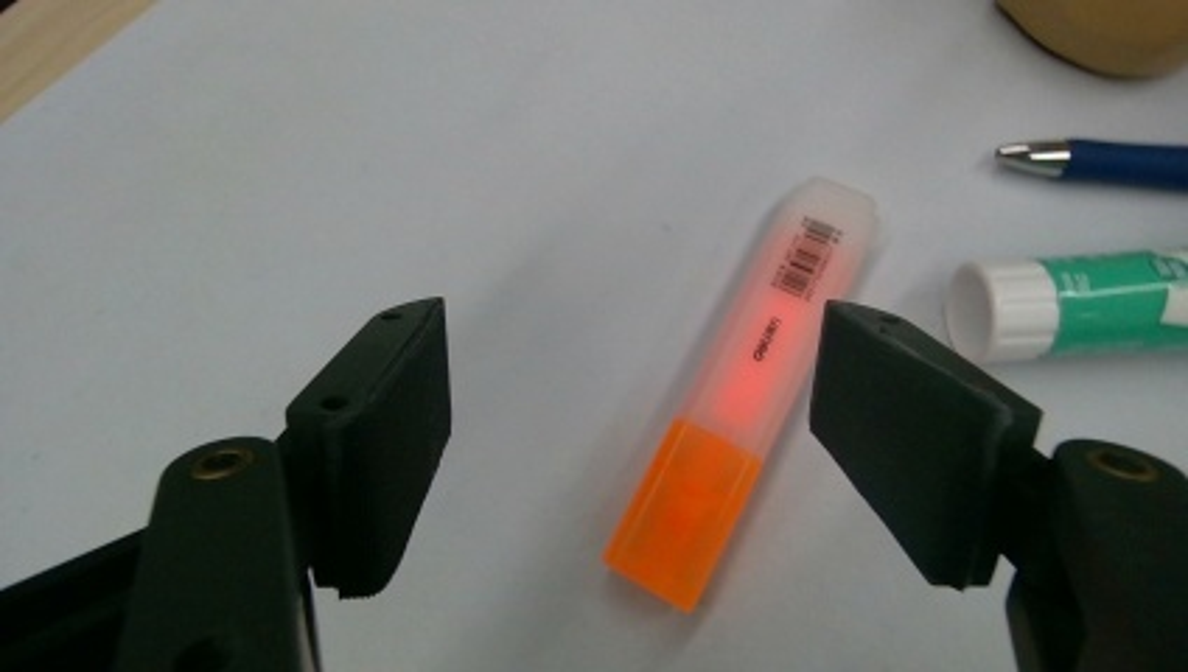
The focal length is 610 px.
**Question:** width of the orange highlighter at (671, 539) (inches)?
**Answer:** That'd be about 1 inch.

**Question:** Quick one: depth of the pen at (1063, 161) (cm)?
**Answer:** 17 centimetres.

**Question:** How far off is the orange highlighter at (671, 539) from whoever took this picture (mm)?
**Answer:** Approximately 142 millimetres.

